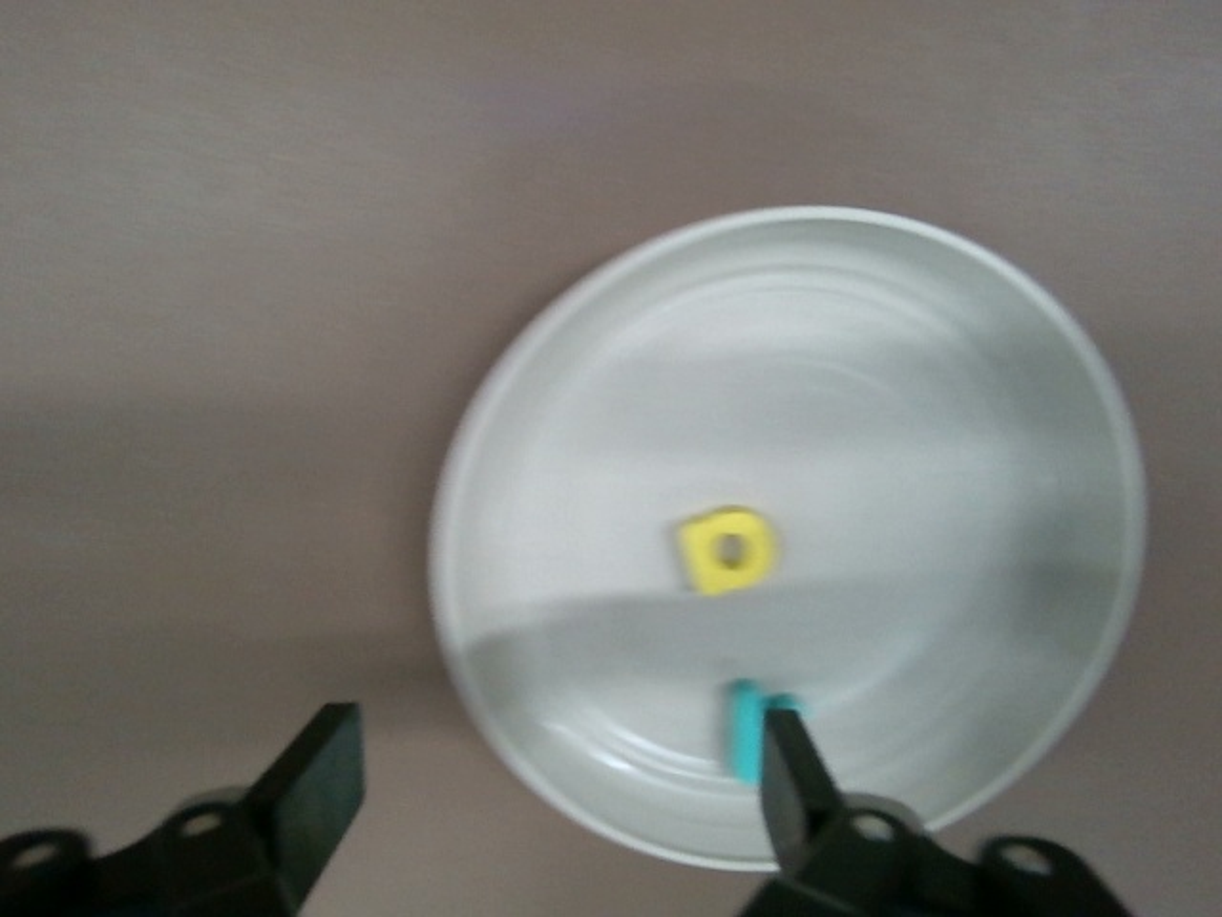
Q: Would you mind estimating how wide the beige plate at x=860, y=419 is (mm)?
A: 200 mm
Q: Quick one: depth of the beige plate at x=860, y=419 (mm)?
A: 217 mm
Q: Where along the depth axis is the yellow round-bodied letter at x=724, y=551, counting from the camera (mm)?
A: 224 mm
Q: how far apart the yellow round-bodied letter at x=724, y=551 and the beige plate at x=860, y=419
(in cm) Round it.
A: 6 cm
